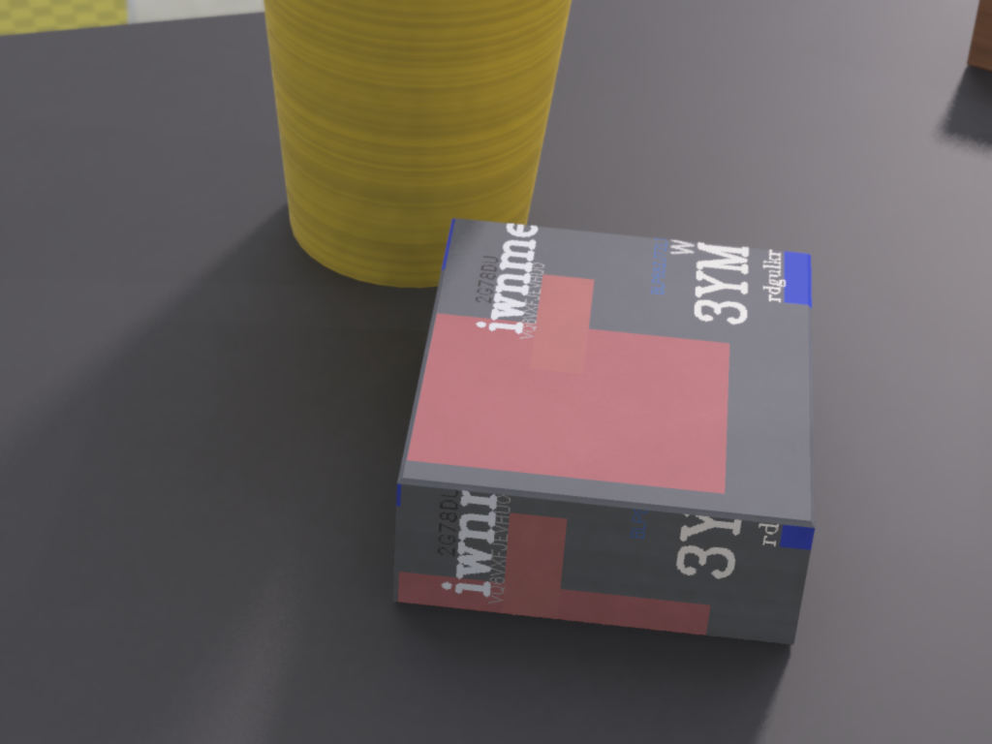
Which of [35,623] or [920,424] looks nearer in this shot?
[35,623]

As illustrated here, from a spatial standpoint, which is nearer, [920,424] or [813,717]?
[813,717]

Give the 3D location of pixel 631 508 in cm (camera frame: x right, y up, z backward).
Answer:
(2.3, -2.3, -40.3)

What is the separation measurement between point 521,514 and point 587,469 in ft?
0.047

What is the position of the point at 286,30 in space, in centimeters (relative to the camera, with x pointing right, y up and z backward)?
(-4.2, 6.9, -47.1)

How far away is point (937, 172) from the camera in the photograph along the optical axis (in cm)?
54.9

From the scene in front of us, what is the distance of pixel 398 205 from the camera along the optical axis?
1.592 ft

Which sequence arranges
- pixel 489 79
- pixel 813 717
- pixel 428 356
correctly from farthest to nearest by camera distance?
pixel 489 79 > pixel 428 356 > pixel 813 717

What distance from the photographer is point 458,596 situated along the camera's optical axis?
41.9cm

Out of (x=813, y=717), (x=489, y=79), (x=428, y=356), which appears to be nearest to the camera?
(x=813, y=717)

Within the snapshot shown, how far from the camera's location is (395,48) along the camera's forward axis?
1.504 ft

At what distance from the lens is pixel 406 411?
0.467 m

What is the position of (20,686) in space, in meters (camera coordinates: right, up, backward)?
(-0.081, -0.054, -0.400)

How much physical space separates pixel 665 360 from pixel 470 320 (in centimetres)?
3.8

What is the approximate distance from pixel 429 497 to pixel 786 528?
0.202 ft

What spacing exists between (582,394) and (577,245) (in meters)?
0.048

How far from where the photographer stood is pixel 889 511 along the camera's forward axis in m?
0.450

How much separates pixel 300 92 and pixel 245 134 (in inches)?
2.78

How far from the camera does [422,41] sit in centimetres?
45.7

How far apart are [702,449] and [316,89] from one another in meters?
0.117

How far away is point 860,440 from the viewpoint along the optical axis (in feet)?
1.533

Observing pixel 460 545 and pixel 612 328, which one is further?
pixel 612 328

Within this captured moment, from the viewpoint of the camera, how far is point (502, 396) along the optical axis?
0.424 meters
